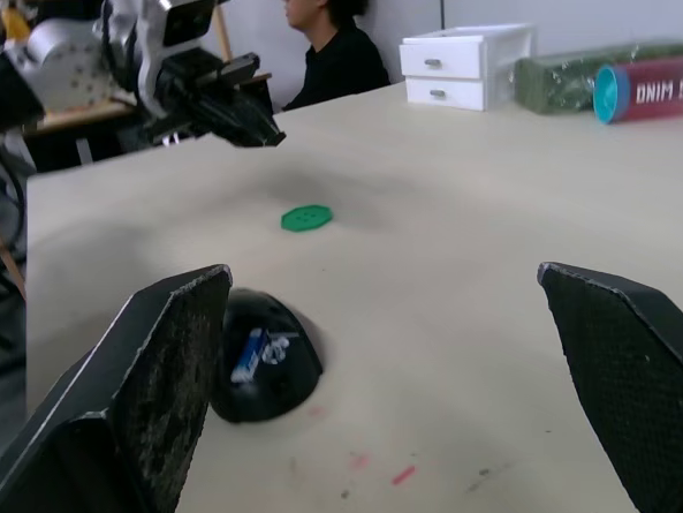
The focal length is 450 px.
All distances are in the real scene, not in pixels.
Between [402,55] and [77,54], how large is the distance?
21.62 inches

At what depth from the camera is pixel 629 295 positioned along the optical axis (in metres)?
0.075

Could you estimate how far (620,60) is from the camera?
1.816 ft

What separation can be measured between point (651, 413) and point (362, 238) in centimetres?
30.1

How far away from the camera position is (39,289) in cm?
37.2

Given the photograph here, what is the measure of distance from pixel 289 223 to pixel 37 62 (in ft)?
0.759

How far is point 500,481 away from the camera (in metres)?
0.169

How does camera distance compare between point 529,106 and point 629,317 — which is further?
point 529,106

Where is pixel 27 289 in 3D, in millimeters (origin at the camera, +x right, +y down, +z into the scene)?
(-270, 29, 377)

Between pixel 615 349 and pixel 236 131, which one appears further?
pixel 236 131

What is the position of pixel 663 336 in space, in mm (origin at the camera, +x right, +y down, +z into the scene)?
(48, 12, 66)

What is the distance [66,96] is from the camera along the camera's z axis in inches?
13.94

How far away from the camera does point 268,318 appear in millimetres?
244

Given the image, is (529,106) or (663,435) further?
(529,106)

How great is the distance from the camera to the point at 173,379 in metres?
0.070

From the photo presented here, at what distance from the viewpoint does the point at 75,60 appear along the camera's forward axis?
345 millimetres

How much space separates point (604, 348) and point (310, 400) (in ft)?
0.547

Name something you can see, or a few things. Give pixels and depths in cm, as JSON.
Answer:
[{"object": "battery", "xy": [250, 353], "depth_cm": 22.7}]
